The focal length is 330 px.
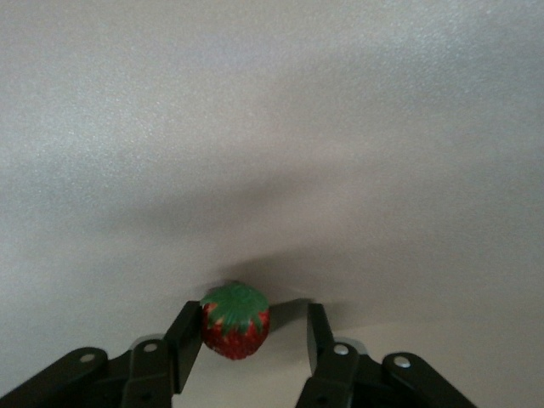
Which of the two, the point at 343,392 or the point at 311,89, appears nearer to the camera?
the point at 343,392

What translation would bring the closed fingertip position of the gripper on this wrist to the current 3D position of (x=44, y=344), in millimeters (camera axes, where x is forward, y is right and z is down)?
(12, -114, 12)

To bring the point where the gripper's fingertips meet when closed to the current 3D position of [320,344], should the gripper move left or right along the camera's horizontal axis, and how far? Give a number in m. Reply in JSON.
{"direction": "right", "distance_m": 0.027}

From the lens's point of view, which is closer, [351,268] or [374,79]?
[374,79]

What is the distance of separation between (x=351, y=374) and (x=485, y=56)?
123 mm

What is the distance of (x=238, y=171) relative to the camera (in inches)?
5.56

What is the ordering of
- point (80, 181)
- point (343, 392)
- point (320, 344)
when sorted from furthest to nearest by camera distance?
point (80, 181)
point (320, 344)
point (343, 392)

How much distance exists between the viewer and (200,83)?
0.13m

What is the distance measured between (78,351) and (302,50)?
0.435 ft

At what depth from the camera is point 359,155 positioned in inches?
5.34

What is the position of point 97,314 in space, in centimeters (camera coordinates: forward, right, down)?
(16.8, -9.1, 5.5)

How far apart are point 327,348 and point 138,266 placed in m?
0.10

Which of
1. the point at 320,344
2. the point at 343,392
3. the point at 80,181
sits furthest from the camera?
the point at 80,181

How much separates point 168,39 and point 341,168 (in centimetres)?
8.6

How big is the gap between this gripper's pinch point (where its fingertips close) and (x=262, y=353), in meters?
0.01

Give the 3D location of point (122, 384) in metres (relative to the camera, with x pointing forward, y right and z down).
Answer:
(0.104, -0.048, 0.056)

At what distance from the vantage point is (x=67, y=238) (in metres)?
0.16

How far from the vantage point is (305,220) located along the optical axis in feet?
0.48

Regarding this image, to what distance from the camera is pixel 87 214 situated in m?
0.15

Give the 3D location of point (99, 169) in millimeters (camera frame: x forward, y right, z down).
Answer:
(145, -78, -17)

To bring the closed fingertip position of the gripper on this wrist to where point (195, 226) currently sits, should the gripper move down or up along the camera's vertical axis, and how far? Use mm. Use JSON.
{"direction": "up", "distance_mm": 54}

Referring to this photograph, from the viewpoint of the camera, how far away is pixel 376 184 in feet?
0.46

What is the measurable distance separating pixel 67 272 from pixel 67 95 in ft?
0.28

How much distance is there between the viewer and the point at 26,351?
17.8 cm

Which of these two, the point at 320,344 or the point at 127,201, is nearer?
the point at 320,344

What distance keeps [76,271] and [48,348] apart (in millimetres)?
54

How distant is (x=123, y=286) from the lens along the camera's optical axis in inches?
6.37
